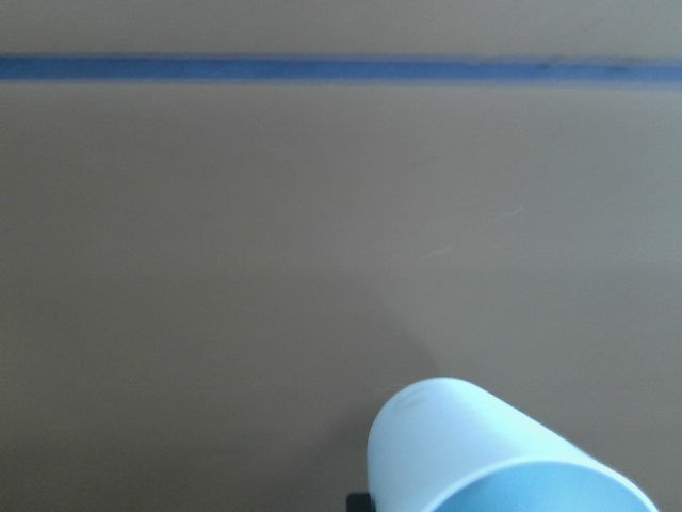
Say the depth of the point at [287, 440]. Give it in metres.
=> About 0.214 m.
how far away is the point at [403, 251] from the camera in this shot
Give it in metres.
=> About 0.208 m.
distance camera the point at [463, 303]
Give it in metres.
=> About 0.212 m.
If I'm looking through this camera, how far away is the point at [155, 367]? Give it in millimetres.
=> About 207 mm.
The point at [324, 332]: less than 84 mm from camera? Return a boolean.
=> False
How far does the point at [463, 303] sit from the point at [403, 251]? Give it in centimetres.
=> About 3.4 cm.
